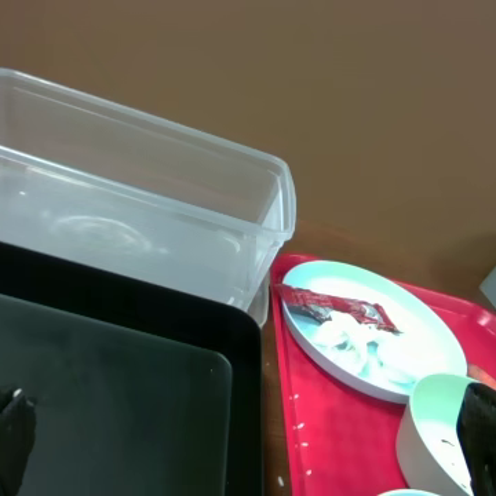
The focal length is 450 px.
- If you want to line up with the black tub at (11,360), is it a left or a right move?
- Left, I think.
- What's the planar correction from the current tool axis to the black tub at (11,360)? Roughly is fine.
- Shift 15 cm left and 12 cm down.
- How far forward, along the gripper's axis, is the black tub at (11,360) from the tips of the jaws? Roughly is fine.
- 16 cm forward.
